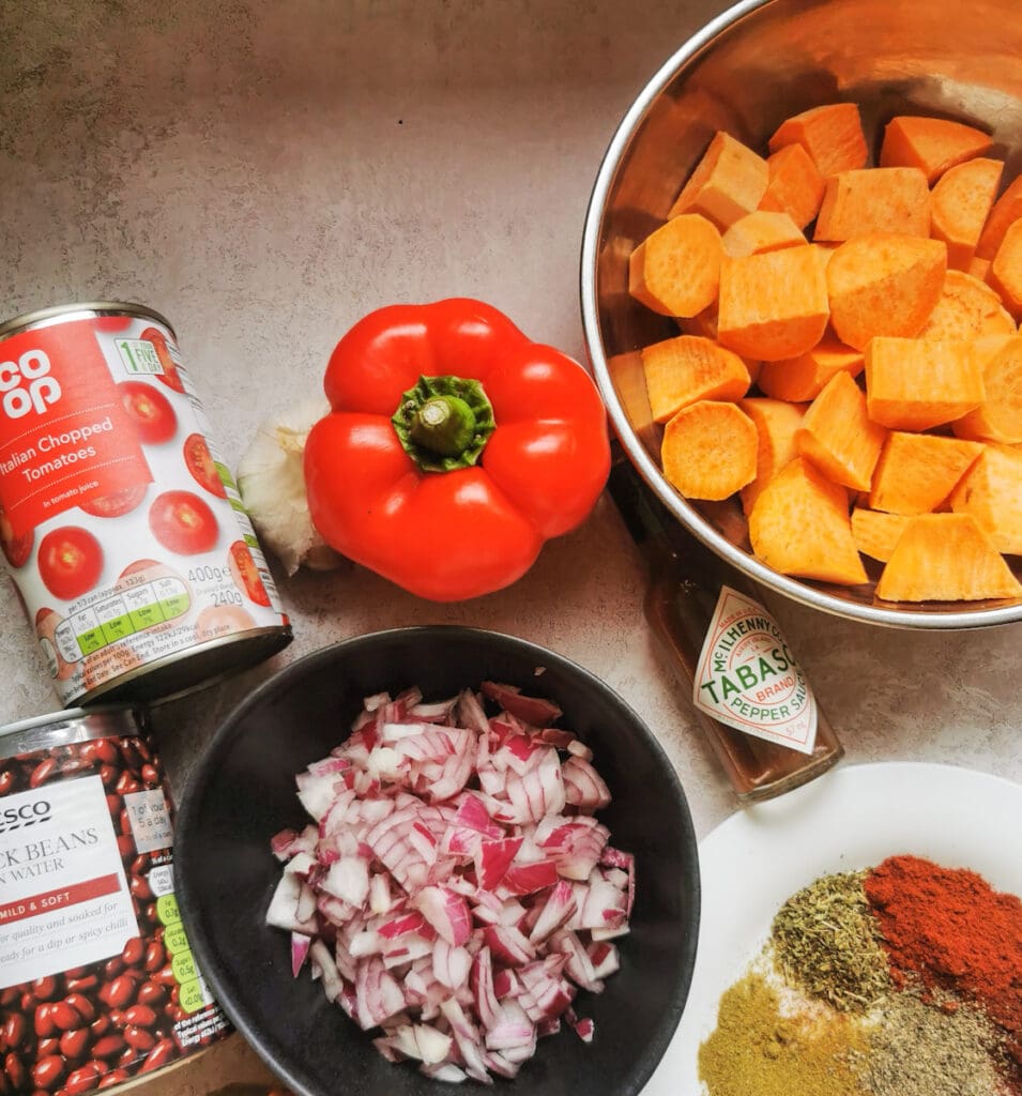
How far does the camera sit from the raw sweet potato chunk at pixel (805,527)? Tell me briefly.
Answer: The raw sweet potato chunk at pixel (805,527) sits about 45.9 cm away.
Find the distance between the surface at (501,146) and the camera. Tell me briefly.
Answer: Somewhere near 51.6 cm.
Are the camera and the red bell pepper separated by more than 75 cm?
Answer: No.
